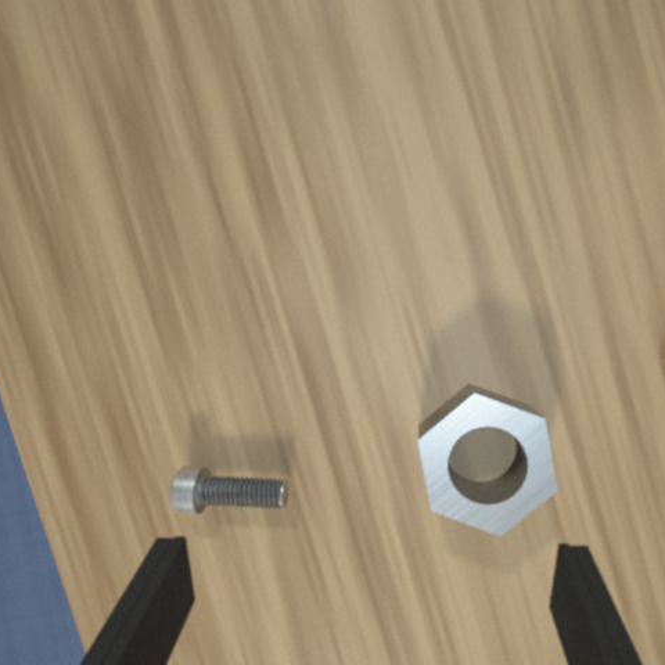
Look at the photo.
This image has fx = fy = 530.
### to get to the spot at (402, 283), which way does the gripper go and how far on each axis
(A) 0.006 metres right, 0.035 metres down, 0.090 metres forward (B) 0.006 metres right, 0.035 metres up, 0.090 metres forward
B

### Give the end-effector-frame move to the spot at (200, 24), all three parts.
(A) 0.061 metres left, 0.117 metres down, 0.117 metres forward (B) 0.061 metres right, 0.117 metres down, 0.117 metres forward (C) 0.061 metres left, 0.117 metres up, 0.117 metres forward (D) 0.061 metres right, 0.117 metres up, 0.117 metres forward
C

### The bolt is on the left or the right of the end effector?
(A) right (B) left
B

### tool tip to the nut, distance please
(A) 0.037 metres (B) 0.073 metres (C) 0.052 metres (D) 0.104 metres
B

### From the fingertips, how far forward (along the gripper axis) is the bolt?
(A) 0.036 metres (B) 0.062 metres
B

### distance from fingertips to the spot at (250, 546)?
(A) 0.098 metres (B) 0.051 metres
A

